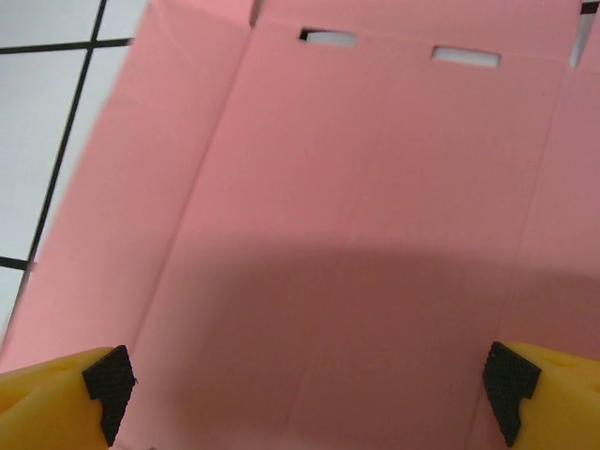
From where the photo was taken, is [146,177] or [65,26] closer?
[146,177]

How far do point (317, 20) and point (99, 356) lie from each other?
0.13 meters

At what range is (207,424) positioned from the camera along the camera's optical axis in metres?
0.11

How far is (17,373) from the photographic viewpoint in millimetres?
76

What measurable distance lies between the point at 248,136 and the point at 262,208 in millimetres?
27

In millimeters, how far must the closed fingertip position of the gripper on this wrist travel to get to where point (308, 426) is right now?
25

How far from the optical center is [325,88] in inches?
4.96

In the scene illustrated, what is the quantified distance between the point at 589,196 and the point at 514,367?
0.05m

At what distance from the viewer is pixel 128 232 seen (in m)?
0.14

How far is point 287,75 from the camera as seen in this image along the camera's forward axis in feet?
0.43

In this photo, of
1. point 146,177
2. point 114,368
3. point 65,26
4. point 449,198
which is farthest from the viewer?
point 65,26

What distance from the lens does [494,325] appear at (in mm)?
97

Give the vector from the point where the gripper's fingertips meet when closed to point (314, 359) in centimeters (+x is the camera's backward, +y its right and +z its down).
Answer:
(-1.5, 0.2, 0.4)

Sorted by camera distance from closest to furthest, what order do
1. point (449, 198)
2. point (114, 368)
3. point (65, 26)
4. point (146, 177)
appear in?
point (114, 368)
point (449, 198)
point (146, 177)
point (65, 26)

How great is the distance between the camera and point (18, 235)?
0.15 meters

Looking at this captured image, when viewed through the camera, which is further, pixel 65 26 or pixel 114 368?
pixel 65 26

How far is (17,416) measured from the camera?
61mm

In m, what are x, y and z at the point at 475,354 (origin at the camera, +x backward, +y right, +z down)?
(-0.097, 0.046, 0.033)

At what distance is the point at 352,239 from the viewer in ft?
0.37

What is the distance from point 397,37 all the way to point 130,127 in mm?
106

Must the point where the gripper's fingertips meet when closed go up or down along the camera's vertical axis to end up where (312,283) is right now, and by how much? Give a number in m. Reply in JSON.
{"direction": "up", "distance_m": 0.018}

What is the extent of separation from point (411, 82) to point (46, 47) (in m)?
0.17

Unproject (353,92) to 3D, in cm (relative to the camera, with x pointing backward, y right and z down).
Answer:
(-12.3, 1.8, -4.5)

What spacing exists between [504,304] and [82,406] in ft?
0.34

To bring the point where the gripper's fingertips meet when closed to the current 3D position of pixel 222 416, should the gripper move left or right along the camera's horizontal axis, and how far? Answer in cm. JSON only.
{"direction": "left", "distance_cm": 2.6}

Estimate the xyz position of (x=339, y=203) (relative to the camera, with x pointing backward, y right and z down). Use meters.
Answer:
(-0.116, 0.013, -0.008)
